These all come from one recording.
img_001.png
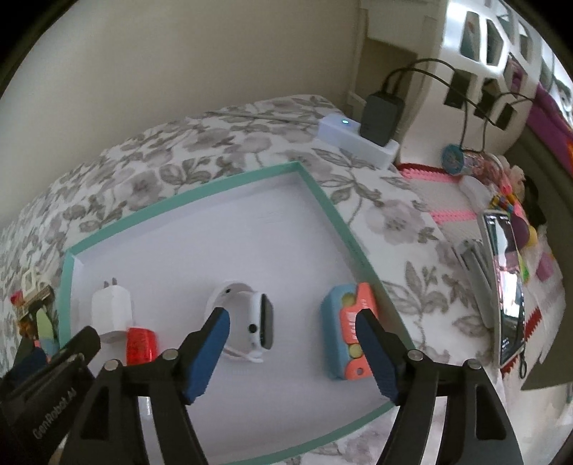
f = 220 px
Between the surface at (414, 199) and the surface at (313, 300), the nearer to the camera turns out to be the surface at (313, 300).
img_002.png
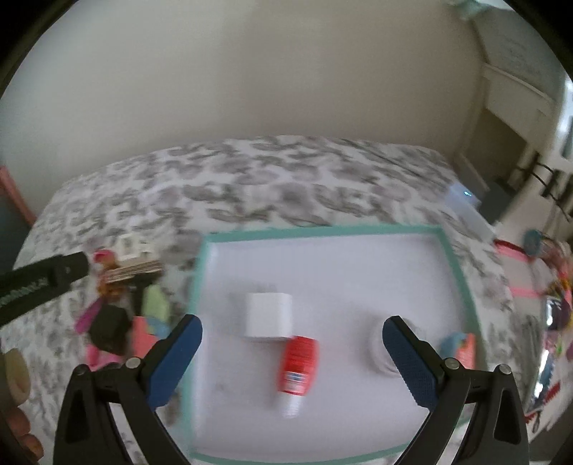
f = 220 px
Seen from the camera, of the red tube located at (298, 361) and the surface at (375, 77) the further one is the surface at (375, 77).
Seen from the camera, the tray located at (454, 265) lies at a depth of 21.1 centimetres.
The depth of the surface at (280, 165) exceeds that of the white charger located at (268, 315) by 17.1 centimetres.
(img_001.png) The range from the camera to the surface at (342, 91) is 42.5 centimetres.
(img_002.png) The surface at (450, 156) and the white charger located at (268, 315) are 60.1 centimetres apart.
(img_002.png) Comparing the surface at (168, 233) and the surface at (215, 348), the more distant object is the surface at (168, 233).
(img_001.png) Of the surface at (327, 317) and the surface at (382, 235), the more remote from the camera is the surface at (382, 235).
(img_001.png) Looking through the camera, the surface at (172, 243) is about 19.7 centimetres away.
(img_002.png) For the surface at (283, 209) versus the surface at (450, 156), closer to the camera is the surface at (283, 209).
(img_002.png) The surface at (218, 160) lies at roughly 38.1 centimetres from the camera.
